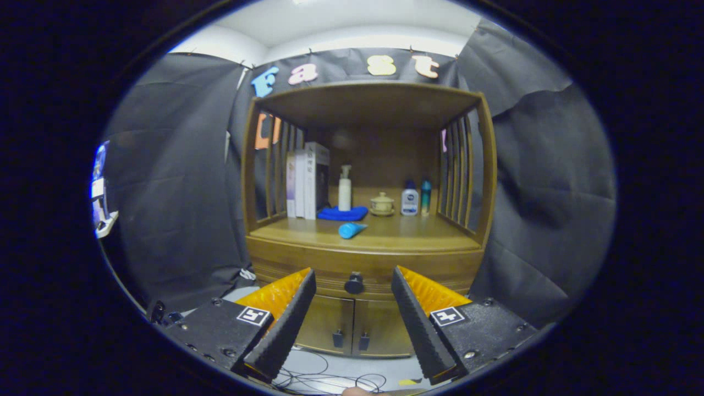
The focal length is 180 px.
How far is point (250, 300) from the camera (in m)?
0.078
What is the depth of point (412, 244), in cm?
33.6
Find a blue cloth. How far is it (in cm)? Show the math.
Position in the image: (328, 213)
Opposite edges: (318, 213), (366, 213)
Size in pixels = 366 - 318 = 48 px
Real size: about 15.0 cm
Depth = focal length * real size / size in pixels = 180 * 15.0 / 48 = 56.2 cm
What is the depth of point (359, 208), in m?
0.632
